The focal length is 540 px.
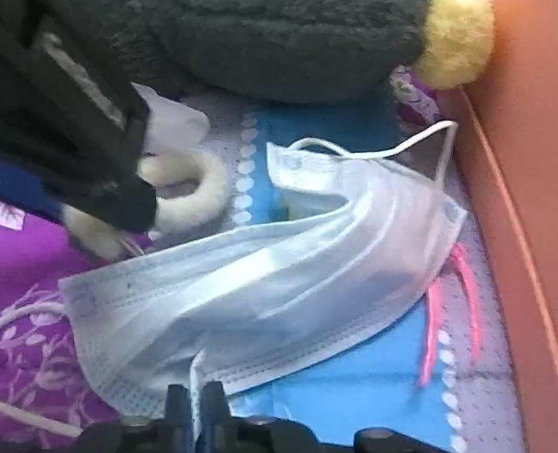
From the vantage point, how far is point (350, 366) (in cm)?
18.4

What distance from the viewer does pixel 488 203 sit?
22.6 cm

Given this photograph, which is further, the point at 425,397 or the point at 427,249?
the point at 427,249

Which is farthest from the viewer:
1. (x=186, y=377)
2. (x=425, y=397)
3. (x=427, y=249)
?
(x=427, y=249)

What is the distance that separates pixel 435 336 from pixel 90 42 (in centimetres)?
15.5

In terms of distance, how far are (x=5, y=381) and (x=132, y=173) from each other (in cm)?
9.8

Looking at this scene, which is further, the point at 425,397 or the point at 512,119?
the point at 512,119

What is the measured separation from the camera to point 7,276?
0.196 m

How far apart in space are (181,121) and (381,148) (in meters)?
0.097

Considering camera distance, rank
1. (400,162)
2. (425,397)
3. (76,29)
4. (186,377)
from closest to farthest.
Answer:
(76,29)
(186,377)
(425,397)
(400,162)

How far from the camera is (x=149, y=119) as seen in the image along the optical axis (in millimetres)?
127

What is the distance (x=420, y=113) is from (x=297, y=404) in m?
0.186

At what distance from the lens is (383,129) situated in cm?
27.1

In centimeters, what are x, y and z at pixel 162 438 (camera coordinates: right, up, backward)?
(-2.1, -3.9, -9.4)

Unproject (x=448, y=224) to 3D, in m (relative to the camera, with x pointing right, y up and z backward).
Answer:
(0.070, 0.002, -0.218)

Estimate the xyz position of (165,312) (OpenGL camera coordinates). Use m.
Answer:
(-0.031, -0.024, -0.149)

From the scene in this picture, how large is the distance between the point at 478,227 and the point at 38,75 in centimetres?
20.4

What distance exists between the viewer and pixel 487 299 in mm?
212

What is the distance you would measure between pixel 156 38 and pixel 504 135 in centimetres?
16.4

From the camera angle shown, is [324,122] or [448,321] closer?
[448,321]

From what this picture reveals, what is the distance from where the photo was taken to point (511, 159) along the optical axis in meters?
0.209

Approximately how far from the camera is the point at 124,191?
0.153 meters

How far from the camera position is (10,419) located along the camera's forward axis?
0.156 metres
